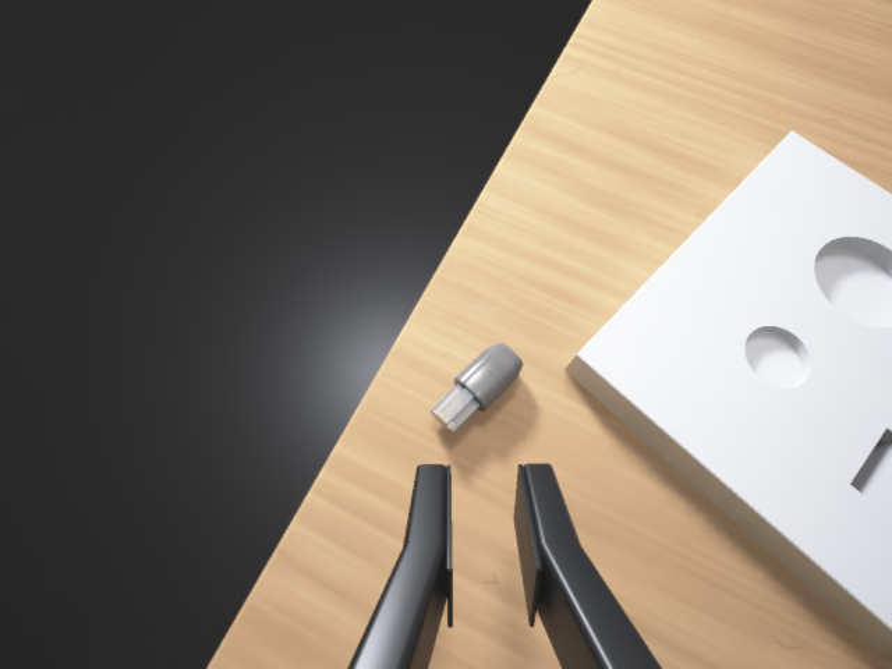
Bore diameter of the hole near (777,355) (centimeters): 2.5
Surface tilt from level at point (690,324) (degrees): 0
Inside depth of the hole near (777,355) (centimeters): 0.6
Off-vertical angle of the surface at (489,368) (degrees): 88
